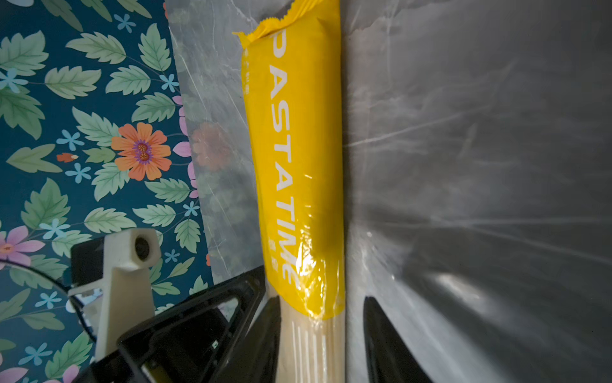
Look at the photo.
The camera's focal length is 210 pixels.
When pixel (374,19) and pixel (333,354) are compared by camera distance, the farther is pixel (333,354).
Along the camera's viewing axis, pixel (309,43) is 91 millimeters out.
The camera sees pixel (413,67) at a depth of 83 millimeters.
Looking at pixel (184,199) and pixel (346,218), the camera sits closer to pixel (346,218).
